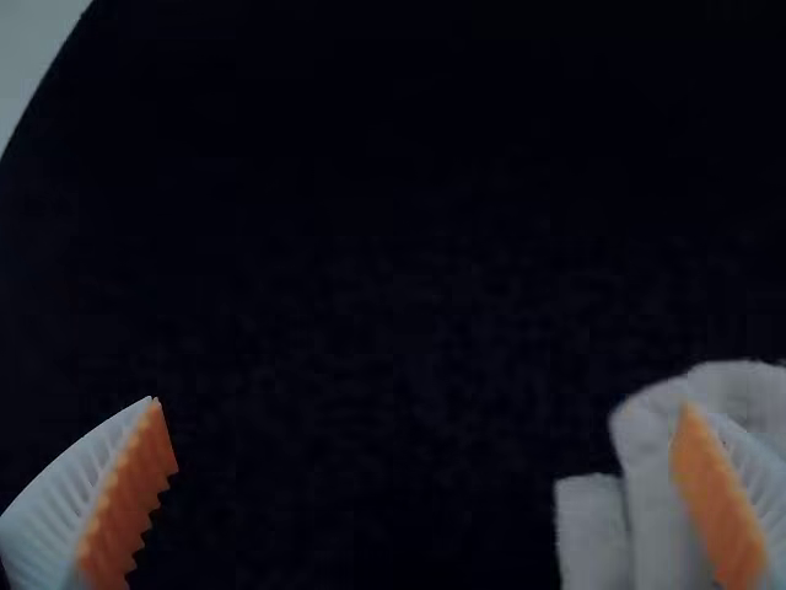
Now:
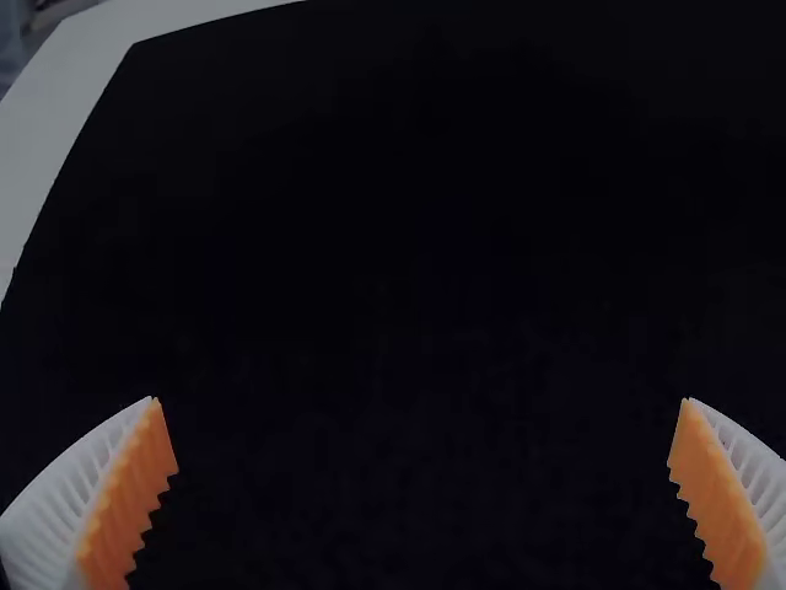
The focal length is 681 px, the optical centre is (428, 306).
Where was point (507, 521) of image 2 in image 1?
[711, 231]
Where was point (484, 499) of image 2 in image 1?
[681, 202]
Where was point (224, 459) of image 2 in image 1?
[340, 149]
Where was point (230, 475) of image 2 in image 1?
[347, 165]
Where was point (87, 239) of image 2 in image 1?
out of view
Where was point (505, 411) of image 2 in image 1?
[694, 114]
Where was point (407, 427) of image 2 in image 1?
[580, 118]
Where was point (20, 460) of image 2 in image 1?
[64, 187]
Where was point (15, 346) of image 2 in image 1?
[80, 78]
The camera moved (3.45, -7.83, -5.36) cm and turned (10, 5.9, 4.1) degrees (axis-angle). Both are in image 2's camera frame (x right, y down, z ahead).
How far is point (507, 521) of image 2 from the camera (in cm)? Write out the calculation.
Match in image 1: (711, 231)
Lens distortion: too large to triangulate
Depth by eye ≈ 25.1 cm
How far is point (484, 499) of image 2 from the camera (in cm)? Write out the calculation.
Match in image 1: (681, 202)
Lens distortion: too large to triangulate
Depth by eye ≈ 25.8 cm
